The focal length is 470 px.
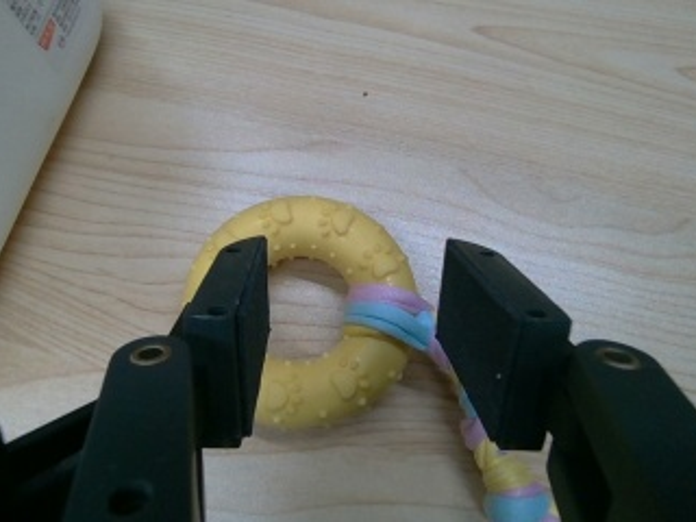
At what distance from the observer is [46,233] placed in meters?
0.156

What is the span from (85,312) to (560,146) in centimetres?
17.2

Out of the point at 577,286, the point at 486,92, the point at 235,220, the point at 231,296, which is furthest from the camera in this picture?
the point at 486,92

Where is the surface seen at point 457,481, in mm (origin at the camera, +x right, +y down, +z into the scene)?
(32, 64, 139)

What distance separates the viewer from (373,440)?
14.1 centimetres

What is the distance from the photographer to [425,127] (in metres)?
0.173

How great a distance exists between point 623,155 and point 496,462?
0.116m

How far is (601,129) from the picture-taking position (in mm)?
175

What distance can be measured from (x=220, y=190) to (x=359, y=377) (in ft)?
0.270

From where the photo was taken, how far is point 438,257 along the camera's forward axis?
6.24 inches

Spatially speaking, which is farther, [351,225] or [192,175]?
[192,175]

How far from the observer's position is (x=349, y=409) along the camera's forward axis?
12.6cm

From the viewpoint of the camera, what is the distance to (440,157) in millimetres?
169

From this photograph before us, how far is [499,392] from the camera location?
0.263ft

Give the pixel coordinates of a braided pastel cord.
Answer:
(401, 320)

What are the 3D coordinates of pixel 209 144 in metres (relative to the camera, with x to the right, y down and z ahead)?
(-0.050, -0.042, 0.168)

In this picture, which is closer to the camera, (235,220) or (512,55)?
(235,220)

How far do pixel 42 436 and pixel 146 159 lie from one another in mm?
124

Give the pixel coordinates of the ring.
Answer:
(318, 312)
